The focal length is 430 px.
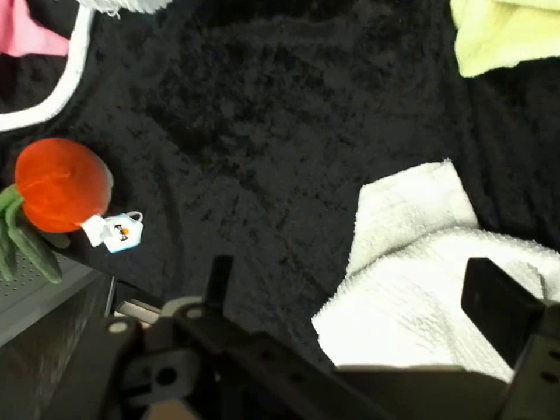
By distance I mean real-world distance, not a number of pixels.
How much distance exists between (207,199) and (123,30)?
0.490ft

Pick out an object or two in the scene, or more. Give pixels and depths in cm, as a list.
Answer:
- red-orange ball (64, 184): 33.7 cm
- outlying white cloth (413, 291): 27.7 cm

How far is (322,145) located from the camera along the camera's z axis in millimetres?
319

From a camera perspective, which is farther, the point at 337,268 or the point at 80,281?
the point at 80,281

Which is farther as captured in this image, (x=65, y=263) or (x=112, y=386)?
(x=65, y=263)

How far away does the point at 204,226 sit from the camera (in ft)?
1.257

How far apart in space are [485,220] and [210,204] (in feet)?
0.708

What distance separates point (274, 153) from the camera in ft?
1.096

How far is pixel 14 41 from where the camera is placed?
0.355 m

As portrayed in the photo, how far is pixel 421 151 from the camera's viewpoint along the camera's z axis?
29.8cm

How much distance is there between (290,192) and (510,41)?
17.9 cm

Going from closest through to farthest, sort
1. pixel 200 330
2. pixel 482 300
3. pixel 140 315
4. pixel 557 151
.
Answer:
pixel 200 330
pixel 482 300
pixel 557 151
pixel 140 315

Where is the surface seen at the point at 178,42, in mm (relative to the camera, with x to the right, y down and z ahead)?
(-77, -127, 323)

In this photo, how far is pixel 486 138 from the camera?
28.2 centimetres

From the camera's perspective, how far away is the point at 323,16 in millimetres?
285

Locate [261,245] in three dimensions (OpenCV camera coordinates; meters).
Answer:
(-0.016, 0.031, 0.372)

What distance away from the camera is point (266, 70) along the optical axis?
12.23 inches

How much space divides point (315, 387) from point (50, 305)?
134.8cm
